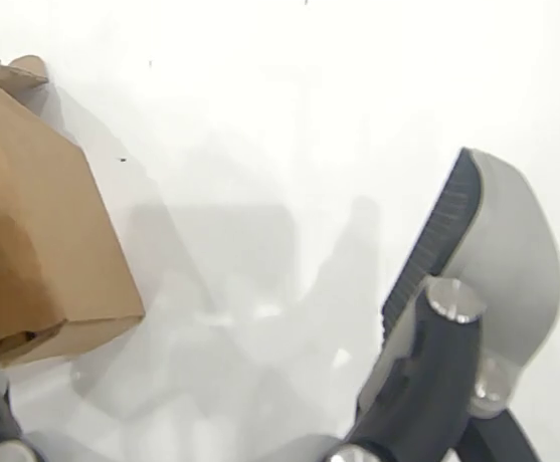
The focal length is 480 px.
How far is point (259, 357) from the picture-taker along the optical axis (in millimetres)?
191

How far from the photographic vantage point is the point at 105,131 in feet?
0.662

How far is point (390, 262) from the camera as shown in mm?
199

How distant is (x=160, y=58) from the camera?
0.684 feet

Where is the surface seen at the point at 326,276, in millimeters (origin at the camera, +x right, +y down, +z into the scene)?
(19, 16, 197)

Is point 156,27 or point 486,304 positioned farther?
point 156,27

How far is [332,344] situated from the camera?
0.635ft

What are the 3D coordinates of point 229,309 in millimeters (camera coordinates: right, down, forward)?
(-17, 29, 193)

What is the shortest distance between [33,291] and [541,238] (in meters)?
0.109

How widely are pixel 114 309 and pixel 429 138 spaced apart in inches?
5.51

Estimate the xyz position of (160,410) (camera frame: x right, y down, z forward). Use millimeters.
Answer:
(-42, 66, 186)

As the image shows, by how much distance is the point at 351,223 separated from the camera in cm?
20.1

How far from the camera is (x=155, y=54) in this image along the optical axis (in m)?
0.208

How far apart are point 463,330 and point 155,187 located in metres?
0.143

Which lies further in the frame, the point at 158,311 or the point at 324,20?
the point at 324,20

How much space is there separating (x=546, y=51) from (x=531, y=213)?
16.1cm

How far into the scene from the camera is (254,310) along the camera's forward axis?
0.636 ft

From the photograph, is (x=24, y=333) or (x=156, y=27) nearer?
(x=24, y=333)

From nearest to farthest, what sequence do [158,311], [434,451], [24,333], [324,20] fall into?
1. [434,451]
2. [24,333]
3. [158,311]
4. [324,20]

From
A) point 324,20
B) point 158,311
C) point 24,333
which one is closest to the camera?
point 24,333

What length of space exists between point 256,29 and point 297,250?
3.95 inches

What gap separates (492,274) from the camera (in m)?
0.088

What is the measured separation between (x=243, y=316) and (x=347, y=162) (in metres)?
0.074
